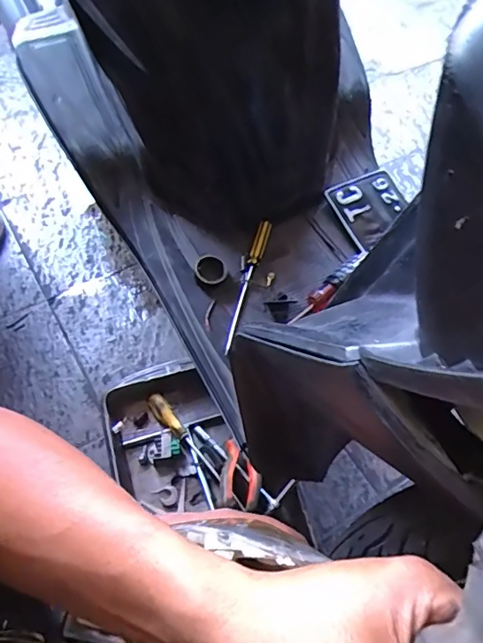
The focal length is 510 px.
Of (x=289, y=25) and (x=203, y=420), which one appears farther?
(x=203, y=420)

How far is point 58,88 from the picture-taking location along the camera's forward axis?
24.33 inches

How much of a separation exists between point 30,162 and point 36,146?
0.134 feet

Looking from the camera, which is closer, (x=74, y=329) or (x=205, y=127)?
(x=205, y=127)

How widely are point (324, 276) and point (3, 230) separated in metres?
0.69

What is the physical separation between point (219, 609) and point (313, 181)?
0.54 meters

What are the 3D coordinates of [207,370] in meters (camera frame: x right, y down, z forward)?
(-0.038, 0.055, 0.566)

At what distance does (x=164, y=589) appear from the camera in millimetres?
216

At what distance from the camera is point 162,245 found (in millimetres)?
610

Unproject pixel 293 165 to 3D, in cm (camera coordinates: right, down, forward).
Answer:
(6.2, -18.7, 60.6)

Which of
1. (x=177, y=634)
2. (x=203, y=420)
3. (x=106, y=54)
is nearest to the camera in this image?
(x=177, y=634)

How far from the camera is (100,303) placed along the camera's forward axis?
93.0 centimetres

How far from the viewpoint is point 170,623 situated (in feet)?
0.70

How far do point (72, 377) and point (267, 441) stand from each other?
17.40 inches

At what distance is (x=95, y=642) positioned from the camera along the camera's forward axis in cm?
31.5

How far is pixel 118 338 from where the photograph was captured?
0.89 metres

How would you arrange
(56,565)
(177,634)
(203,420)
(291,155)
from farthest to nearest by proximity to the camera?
(203,420) > (291,155) > (56,565) > (177,634)

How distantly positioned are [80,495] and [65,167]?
1.04m

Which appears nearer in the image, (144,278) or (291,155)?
(291,155)

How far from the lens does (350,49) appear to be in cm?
74.6

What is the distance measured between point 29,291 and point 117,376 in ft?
0.86

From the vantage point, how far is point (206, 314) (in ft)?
1.95

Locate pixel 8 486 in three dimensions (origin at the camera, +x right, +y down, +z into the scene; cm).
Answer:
(-12.0, 8.5, 26.0)
